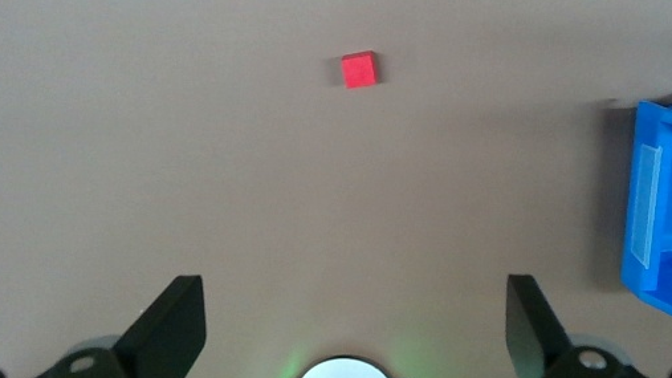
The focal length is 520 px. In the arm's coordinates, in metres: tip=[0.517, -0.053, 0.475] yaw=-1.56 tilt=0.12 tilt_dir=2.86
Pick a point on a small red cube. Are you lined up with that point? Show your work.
Small red cube: at (359, 65)
Spot straight below the gripper: (393, 86)
Gap right in the picture ≈ -0.038 m
Gap up in the picture ≈ 0.030 m
Picture right, in the arm's axes = (cos(yaw), sin(yaw)) = (cos(-1.56), sin(-1.56)) = (0.011, -1.000)
Picture up, in the arm's axes = (-sin(yaw), cos(yaw)) = (1.000, 0.011)
Move = gap right × picture right + gap up × picture up = -0.038 × (0.011, -1.000) + 0.030 × (1.000, 0.011) = (0.030, 0.038) m
Target = tip + move = (0.517, -0.053) + (0.030, 0.038) = (0.547, -0.015) m
Distance to move = √(0.030² + 0.038²) = 0.048 m
Lined up (within 0.02 m)? 0.048 ≥ 0.02, so no
